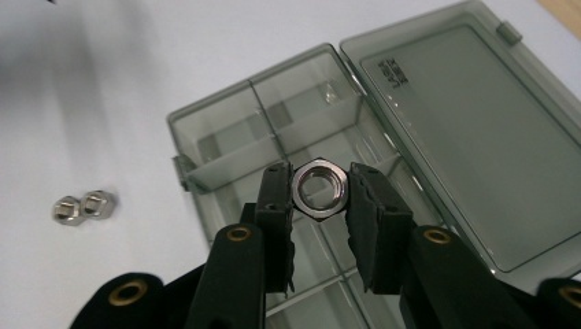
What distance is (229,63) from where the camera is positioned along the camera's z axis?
273 mm

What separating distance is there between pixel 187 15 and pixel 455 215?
0.304 metres

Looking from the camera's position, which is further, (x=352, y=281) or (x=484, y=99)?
(x=484, y=99)

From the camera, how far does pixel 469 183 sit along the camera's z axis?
0.211 m

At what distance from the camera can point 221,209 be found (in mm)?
226

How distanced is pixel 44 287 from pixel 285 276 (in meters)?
0.248

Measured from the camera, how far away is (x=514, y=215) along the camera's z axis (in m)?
0.199

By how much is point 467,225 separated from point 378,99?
11.1 cm

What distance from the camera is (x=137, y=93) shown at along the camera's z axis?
27.6 cm

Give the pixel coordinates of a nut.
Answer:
(319, 189)

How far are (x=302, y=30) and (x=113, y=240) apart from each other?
0.785ft

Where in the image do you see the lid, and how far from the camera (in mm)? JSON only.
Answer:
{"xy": [473, 144], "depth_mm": 219}

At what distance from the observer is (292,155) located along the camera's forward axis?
23.3 cm

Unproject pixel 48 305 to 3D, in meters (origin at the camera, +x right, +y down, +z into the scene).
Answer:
(-0.180, 0.105, 0.220)

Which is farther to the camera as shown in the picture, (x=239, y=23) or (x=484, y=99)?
(x=239, y=23)

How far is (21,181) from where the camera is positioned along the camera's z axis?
0.261m

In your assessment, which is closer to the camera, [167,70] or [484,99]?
[484,99]

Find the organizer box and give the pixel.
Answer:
(261,130)

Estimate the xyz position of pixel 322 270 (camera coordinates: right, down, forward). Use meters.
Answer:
(0.022, 0.072, 0.202)

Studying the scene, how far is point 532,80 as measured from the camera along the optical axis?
22.9 centimetres
